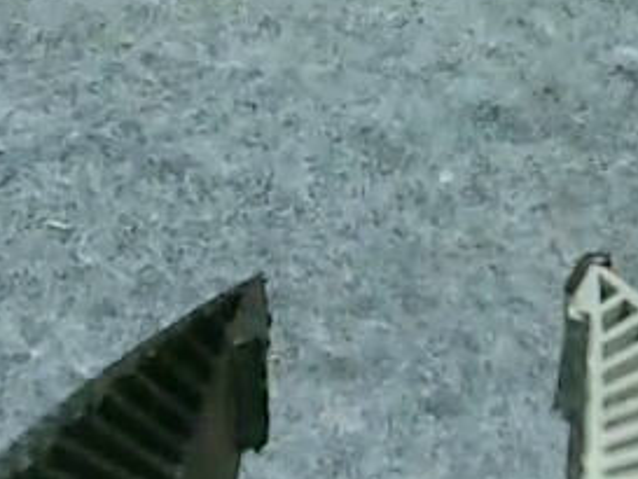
The estimated depth of the point at (38, 225) from the camera is 187 mm.
Out of the point at (326, 276) and the point at (108, 426), closest to the camera is the point at (108, 426).
Along the camera's viewing axis, the point at (494, 424) is 171 mm out.
In camera coordinates, the point at (440, 103) has a depth of 181 mm.
The z-distance from the camera to the point at (78, 251) is 185 mm.
Measured from the camera, the point at (290, 368) is 177 mm away.
